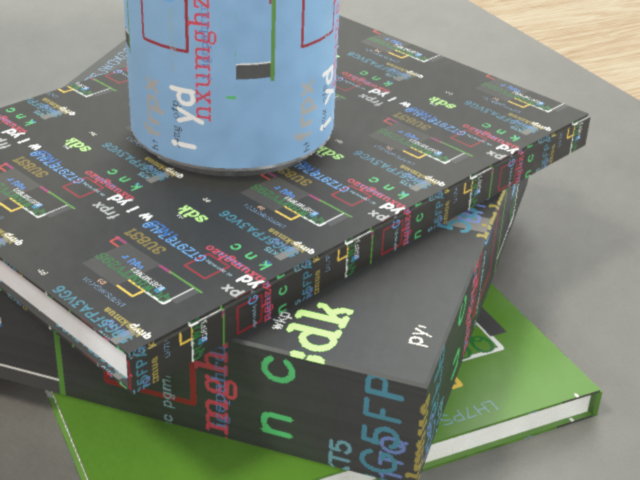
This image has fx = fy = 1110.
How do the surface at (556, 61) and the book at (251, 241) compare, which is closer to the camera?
the book at (251, 241)
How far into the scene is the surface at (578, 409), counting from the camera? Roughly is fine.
about 0.34 m
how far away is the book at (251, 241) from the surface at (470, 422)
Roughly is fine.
about 0.08 m
